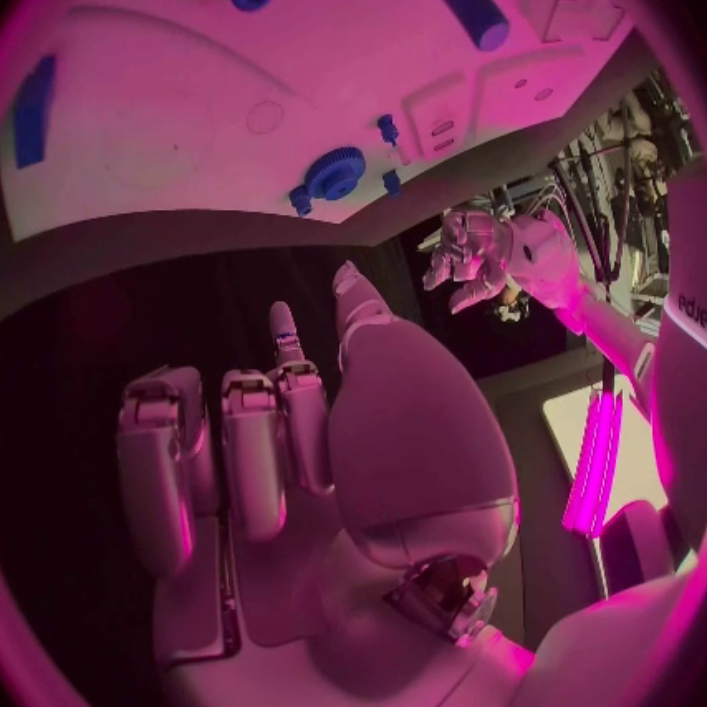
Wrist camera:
(1) Need depth of the spot at (414, 151) from the camera. I need it in cm.
Solution: 21.2 cm
(2) Which is closer to the camera if you compare the spot at (313, 131) and the spot at (462, 166)?
Solution: the spot at (313, 131)
(3) I'd like to know the distance between the spot at (323, 121) and the spot at (452, 340). I need it in cm.
Solution: 283.1 cm
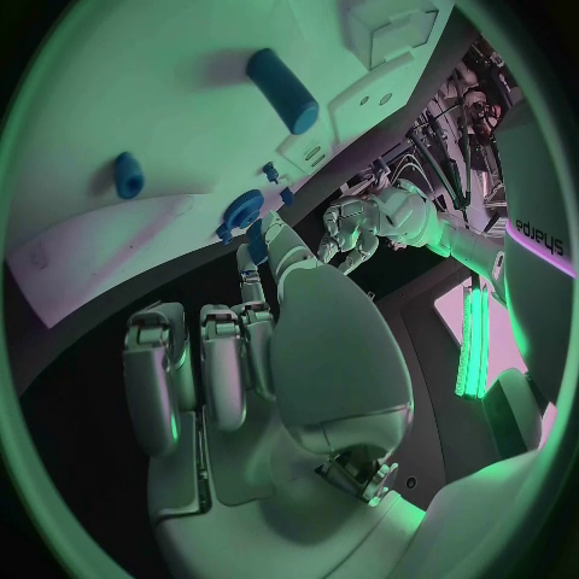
(4) Need depth of the spot at (144, 255) from the camera. I need it in cm.
Solution: 12.6 cm
(5) Which is closer to the camera if you compare the spot at (164, 186) and the spot at (374, 208)?
Solution: the spot at (164, 186)
(6) I'd like to know the distance between the spot at (164, 186) and the spot at (361, 278). I need it in cm.
Solution: 289.8 cm
